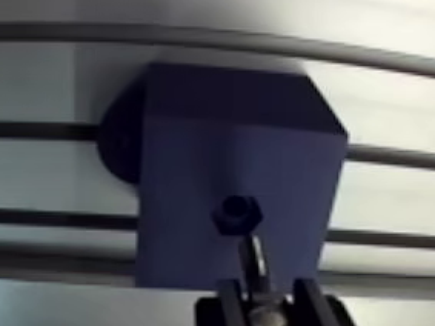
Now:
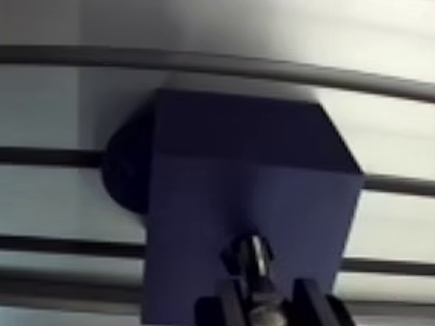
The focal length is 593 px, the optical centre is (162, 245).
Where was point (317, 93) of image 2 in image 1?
[305, 65]
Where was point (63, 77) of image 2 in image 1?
[59, 53]
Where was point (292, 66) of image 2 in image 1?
[278, 39]
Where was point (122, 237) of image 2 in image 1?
[116, 210]
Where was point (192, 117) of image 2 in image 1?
[183, 86]
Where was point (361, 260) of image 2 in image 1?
[350, 232]
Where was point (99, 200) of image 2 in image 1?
[94, 172]
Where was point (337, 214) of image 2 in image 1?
[323, 178]
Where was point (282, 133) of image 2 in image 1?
[269, 100]
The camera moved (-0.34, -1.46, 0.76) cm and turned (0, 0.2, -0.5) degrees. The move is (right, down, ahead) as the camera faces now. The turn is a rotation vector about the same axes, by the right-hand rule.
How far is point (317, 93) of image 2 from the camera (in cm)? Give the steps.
Same point in image 1: (305, 65)
Lens distortion: too large to triangulate
Estimated depth ~ 25.1 cm
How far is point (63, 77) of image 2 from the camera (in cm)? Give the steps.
Same point in image 1: (59, 53)
Lens distortion: too large to triangulate
Estimated depth ~ 24.9 cm
